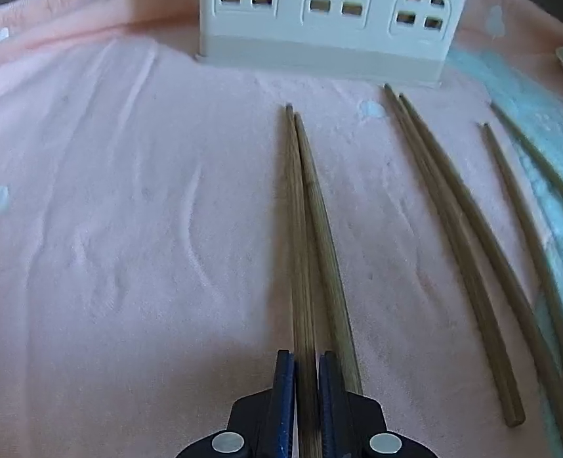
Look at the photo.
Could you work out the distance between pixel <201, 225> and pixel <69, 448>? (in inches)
around 4.1 inches
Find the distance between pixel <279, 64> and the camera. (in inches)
around 11.0 inches
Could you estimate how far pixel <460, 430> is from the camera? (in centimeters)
around 11.7 centimeters
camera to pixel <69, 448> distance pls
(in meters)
around 0.103 meters
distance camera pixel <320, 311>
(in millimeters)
around 146 millimeters
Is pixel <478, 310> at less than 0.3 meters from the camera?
yes
